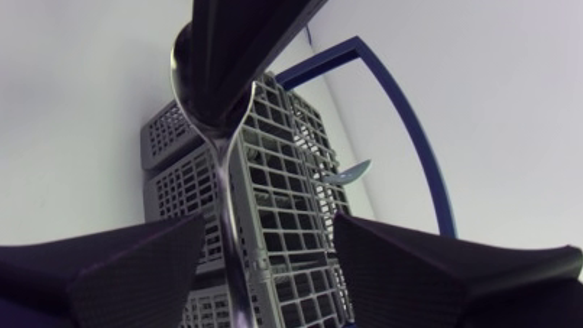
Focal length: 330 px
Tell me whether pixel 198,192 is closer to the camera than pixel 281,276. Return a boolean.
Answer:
false
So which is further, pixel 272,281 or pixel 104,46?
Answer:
pixel 104,46
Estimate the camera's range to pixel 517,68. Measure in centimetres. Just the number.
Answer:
59.7
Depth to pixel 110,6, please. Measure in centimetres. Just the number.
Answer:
30.7
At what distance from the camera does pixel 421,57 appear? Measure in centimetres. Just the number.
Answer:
73.7
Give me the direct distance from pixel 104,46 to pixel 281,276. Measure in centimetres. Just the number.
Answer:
28.0
